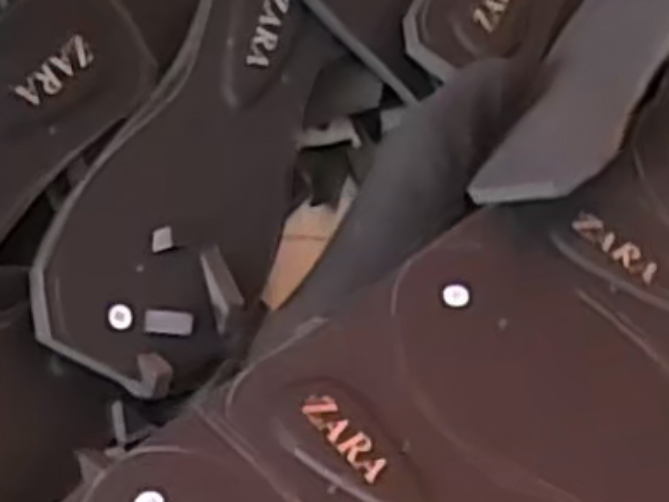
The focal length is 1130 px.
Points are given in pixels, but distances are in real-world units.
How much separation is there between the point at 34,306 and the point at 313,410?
13.4 centimetres

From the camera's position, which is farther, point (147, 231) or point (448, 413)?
point (147, 231)

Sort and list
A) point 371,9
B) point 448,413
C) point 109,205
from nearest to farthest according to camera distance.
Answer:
point 448,413 → point 109,205 → point 371,9

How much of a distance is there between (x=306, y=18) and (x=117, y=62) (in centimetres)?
11.6

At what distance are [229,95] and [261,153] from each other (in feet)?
0.108

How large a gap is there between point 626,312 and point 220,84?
220 millimetres

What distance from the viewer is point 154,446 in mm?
449

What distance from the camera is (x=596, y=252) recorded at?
0.537m

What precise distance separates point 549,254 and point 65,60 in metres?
0.239

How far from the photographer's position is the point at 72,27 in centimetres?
50.8

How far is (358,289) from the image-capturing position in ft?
1.700

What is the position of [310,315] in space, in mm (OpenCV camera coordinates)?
(-12, 30, 515)

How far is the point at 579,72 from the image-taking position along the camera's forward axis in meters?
0.592

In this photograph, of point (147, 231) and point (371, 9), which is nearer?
point (147, 231)

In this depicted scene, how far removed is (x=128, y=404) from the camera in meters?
0.513

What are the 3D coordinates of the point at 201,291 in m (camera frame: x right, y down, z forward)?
(-0.063, 0.019, 0.528)

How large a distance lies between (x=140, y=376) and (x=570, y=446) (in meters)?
0.187

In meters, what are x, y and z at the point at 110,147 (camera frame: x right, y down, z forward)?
(-0.105, -0.048, 0.522)

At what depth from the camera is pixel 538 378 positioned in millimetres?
482

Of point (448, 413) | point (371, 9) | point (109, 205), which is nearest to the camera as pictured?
point (448, 413)

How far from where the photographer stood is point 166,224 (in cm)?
52.7

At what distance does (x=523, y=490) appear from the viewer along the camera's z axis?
44.2cm
